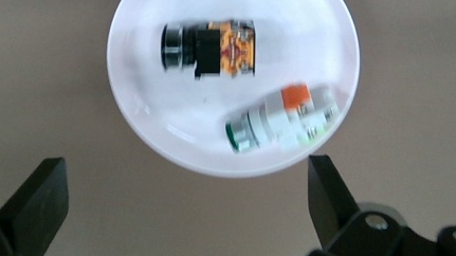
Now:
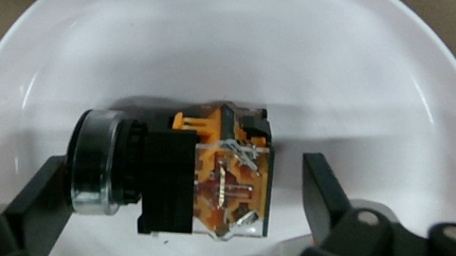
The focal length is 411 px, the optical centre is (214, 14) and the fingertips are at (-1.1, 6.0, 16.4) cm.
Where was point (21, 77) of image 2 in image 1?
[134, 11]
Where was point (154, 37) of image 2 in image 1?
out of view
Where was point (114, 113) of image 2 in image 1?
[180, 25]
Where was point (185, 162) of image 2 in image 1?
[215, 41]
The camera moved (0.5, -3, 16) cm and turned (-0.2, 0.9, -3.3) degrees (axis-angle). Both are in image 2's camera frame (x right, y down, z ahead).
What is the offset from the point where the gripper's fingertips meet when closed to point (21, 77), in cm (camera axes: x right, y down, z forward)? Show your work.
In image 1: (134, 11)
Lens distortion: small
With the camera's turn undone = (134, 11) rotated by (0.2, -0.9, 3.3) degrees = (128, 5)
Shift in x = 128 - 21 = 107 px
Pixels from centre = 128 - 214 = -86 px
Depth = (focal length × move right - pixels from centre × move ahead) / shift = (411 × 0.5 - (-86) × 16) / 107 = (205.5 - (-1376)) / 107 = 1581.5 / 107 = 14.8 cm
Right of the camera = (x - centre x) × depth / focal length = (21 - 214) × 14.8 / 411 = -6.9 cm
Down from the camera = (y - centre y) × depth / focal length = (77 - 14) × 14.8 / 411 = 2.3 cm
Offset = (right, down, depth) - fingertips = (-6.9, 2.3, 14.8) - (-1.1, 6.0, 16.4) = (-5.8, -3.7, -1.6) cm
Between the fingers? no
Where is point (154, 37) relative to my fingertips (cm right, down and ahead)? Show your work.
In image 1: out of view, so can't triangulate
Estimated depth ≈ 14.8 cm
Right of the camera = (x - centre x) × depth / focal length = (154 - 214) × 14.8 / 411 = -2.2 cm
Down from the camera = (y - centre y) × depth / focal length = (37 - 14) × 14.8 / 411 = 0.8 cm
Offset = (right, down, depth) - fingertips = (-2.2, 0.8, 14.8) - (-1.1, 6.0, 16.4) = (-1.1, -5.2, -1.6) cm
Between the fingers? no
